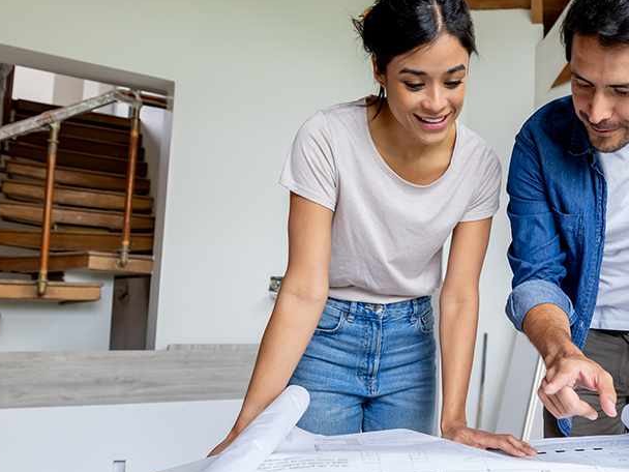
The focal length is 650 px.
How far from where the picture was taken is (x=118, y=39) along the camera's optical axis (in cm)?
322

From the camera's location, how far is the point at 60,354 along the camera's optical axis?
111 inches

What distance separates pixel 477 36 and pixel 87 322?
2.74 m

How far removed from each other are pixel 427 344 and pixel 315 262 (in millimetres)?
357

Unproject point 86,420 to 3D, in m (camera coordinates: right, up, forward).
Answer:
(-0.93, -0.76, 2.81)

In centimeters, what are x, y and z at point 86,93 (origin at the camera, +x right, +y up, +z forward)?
(-242, 152, 722)

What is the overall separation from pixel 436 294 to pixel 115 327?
8.13ft

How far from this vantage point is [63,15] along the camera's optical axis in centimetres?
313

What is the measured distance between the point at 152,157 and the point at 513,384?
338 centimetres

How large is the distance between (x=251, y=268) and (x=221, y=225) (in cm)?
27

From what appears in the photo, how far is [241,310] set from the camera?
3336 mm

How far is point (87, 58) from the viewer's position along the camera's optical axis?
3.14 m

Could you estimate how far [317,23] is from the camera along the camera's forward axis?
12.1 ft

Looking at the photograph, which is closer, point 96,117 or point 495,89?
point 495,89

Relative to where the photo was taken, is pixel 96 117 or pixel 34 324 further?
pixel 96 117

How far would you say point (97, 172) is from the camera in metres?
4.56

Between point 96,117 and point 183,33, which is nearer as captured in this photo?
point 183,33

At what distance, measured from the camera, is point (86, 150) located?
4877 mm

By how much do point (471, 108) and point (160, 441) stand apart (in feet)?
8.10

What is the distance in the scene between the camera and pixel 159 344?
318 cm

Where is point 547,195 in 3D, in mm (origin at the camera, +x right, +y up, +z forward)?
(463, 81, 1255)

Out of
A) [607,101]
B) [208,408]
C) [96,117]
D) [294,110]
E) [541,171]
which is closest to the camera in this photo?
[607,101]

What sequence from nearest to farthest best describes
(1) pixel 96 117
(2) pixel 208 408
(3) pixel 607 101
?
(3) pixel 607 101, (2) pixel 208 408, (1) pixel 96 117
